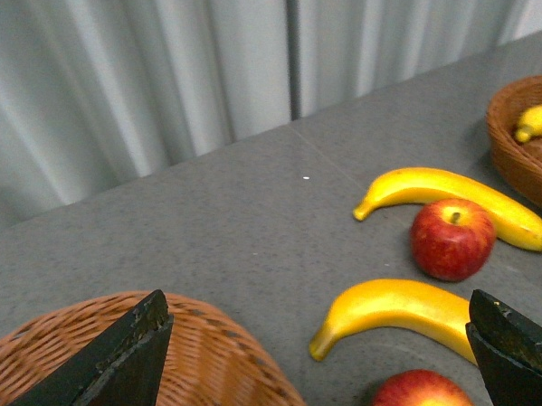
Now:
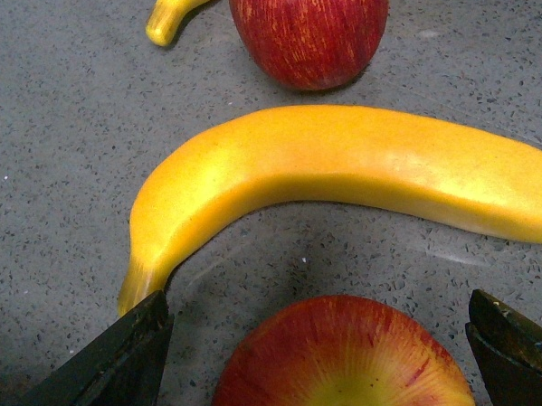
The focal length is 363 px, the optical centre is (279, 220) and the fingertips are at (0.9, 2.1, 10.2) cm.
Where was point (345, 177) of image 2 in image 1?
[447, 329]
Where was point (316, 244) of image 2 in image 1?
[417, 358]
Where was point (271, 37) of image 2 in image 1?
[429, 250]
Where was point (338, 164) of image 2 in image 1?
[446, 321]
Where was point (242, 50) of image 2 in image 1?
[403, 240]
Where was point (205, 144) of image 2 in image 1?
[383, 285]
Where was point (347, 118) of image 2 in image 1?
[456, 301]
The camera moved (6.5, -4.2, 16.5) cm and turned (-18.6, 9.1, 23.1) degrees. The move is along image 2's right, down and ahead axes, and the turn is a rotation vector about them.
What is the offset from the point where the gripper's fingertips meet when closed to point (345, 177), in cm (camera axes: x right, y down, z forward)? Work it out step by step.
Match in image 1: (447, 329)
Lens distortion: small, but there's too little parallax to triangulate reliably
Depth by eye ≈ 14.1 cm
Right of the camera = (x - centre x) × depth / focal length = (345 - 279) × 14.1 / 363 = 2.6 cm
Down from the camera = (y - centre y) × depth / focal length = (177 - 220) × 14.1 / 363 = -1.7 cm
Offset = (right, down, depth) - fingertips = (2.6, -1.7, 14.1) - (0.9, 2.1, 10.2) = (1.7, -3.8, 3.9) cm
Between the fingers? no
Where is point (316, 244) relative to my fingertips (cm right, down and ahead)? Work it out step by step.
Match in image 1: (417, 358)
Lens distortion: small
With the camera's turn undone = (417, 358) rotated by (18.6, -9.1, -23.1) degrees = (367, 186)
Shift in y = 186 - 244 = -58 px
Pixels from centre = 186 - 220 = -34 px
Depth = (focal length × move down - pixels from centre × move ahead) / shift = (363 × (-4.2) - (-34) × 16.5) / (-58) = (-1524.6 - (-561)) / (-58) = -963.6 / (-58) = 16.6 cm
Right of the camera = (x - centre x) × depth / focal length = (316 - 279) × 16.6 / 363 = 1.7 cm
Down from the camera = (y - centre y) × depth / focal length = (244 - 220) × 16.6 / 363 = 1.1 cm
Offset = (right, down, depth) - fingertips = (1.7, 1.1, 16.6) - (0.9, 2.1, 10.2) = (0.8, -1.0, 6.4) cm
Between the fingers? no
